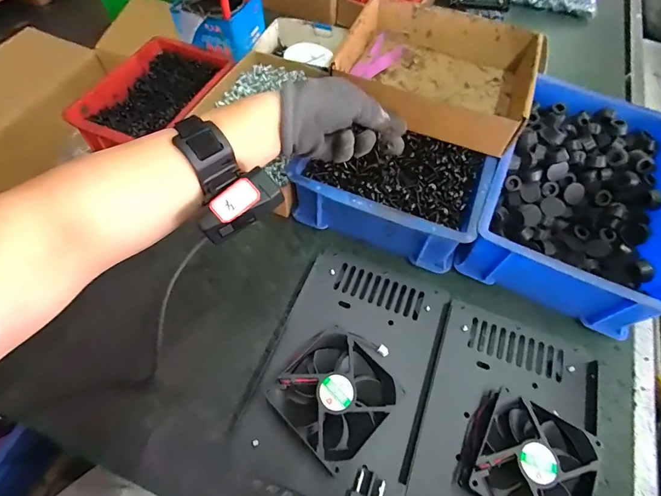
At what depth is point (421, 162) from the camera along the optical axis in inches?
17.14

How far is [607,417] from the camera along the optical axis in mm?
367

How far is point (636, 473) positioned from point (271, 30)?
726 mm

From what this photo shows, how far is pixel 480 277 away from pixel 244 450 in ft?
0.985

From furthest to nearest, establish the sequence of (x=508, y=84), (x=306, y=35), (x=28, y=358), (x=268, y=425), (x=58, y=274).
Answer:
(x=306, y=35) → (x=508, y=84) → (x=28, y=358) → (x=268, y=425) → (x=58, y=274)

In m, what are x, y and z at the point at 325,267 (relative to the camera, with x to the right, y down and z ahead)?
(-0.005, 0.022, 0.411)

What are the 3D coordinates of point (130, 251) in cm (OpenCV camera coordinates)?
(-15.8, 0.3, 29.8)

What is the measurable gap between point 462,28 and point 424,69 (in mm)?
71

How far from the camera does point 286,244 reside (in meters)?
0.441

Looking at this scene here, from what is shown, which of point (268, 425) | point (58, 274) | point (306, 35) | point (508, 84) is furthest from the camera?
point (306, 35)

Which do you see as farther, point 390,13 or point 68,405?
point 390,13

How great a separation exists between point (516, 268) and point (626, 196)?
0.199 meters

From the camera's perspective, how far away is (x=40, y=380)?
0.362m

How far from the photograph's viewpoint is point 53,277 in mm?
259

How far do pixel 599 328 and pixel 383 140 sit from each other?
0.315m

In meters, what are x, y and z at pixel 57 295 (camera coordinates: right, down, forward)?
(-0.196, 0.034, 0.272)

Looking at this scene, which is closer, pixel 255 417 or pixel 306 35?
pixel 255 417

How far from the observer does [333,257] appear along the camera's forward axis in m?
0.419

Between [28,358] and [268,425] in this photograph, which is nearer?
[268,425]

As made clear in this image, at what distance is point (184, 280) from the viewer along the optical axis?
1.364 ft

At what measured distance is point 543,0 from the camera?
30.42 inches

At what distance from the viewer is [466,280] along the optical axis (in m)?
0.426

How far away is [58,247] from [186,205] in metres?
0.088
